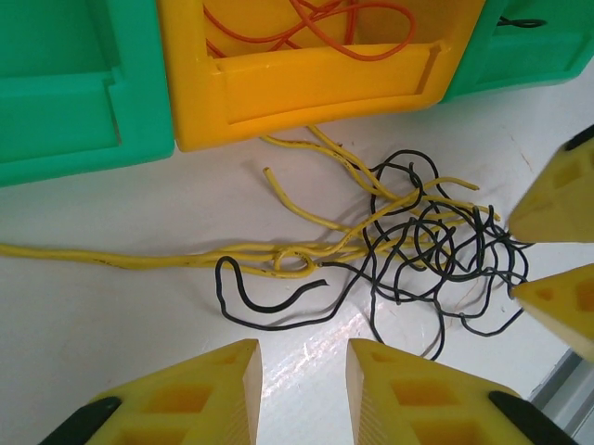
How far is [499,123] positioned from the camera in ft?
0.761

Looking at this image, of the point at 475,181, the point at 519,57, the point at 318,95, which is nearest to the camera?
the point at 318,95

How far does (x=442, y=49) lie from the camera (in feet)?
0.478

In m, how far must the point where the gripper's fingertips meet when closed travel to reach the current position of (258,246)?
0.067

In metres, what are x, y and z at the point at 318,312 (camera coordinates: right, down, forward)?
(0.009, 0.041, 0.163)

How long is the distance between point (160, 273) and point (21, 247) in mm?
45

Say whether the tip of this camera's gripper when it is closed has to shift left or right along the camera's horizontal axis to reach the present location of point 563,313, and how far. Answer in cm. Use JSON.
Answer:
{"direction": "right", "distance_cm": 7.9}

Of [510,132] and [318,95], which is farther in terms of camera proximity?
[510,132]

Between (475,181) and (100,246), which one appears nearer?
(100,246)

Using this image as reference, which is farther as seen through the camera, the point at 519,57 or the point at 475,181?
the point at 475,181

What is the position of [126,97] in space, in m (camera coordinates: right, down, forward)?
(-0.046, -0.033, 0.097)

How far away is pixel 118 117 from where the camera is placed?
0.099 m

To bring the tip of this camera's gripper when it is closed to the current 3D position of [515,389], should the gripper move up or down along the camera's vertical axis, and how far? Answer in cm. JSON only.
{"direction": "down", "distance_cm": 6.3}

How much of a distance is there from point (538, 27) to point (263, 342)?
0.242m

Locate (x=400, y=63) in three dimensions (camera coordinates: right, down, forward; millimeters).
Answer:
(40, -62, 141)

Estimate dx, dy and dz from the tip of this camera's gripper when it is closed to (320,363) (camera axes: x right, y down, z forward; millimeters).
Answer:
(9, 28, 67)

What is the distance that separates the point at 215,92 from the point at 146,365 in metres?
0.099

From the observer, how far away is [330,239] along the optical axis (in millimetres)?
170

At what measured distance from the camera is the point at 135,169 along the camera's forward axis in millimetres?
139

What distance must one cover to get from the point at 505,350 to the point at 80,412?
22.1 centimetres

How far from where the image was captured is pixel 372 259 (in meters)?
0.178

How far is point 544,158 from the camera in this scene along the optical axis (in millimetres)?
247

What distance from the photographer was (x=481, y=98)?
0.227 m

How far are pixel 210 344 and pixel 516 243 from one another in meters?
0.186

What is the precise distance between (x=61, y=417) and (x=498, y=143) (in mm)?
260

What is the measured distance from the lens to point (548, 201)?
13.5 centimetres

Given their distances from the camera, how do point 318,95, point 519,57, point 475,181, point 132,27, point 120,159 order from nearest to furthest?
point 132,27, point 120,159, point 318,95, point 519,57, point 475,181
